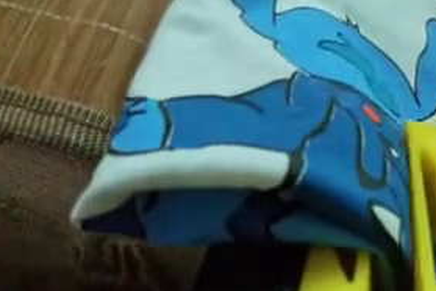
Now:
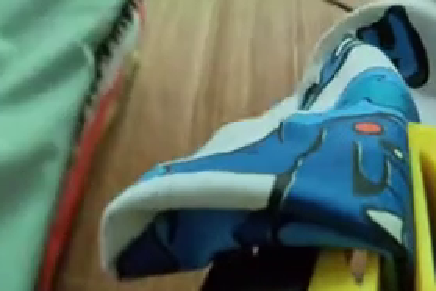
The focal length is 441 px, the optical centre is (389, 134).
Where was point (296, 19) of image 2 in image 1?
out of view
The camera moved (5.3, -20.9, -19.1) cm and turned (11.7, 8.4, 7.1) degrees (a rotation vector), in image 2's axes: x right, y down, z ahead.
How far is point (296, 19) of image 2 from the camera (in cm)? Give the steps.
Same point in image 1: out of view, so can't triangulate
Depth ≈ 84.7 cm
